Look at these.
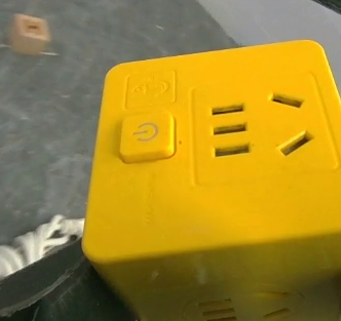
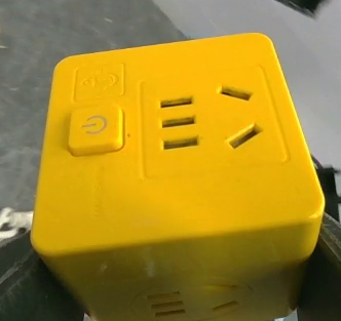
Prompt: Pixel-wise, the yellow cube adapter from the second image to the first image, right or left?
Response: Right

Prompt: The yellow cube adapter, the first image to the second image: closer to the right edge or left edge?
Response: Left edge

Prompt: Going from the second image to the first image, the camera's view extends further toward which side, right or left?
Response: Left

